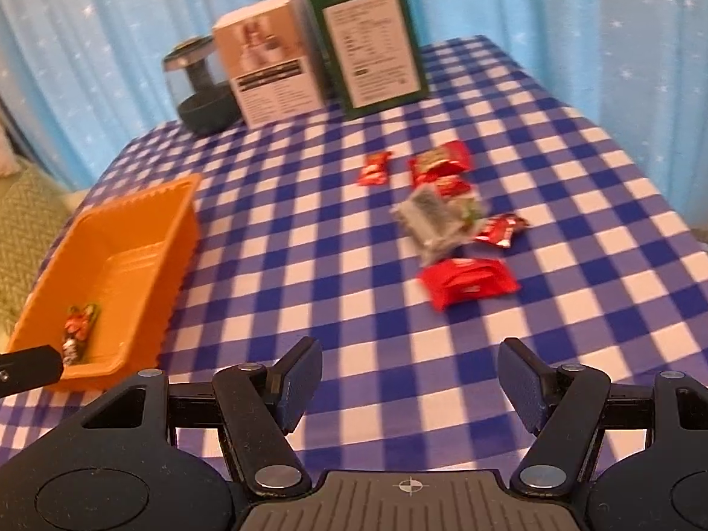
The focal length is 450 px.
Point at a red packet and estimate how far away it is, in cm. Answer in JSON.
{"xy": [449, 282], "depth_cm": 33.0}
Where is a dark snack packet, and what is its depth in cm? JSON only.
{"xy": [503, 227], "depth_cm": 37.4}
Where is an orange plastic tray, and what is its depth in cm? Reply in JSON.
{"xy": [124, 254], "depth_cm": 50.3}
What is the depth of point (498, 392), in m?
0.28
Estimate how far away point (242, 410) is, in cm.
7.5
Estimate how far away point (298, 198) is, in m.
0.50
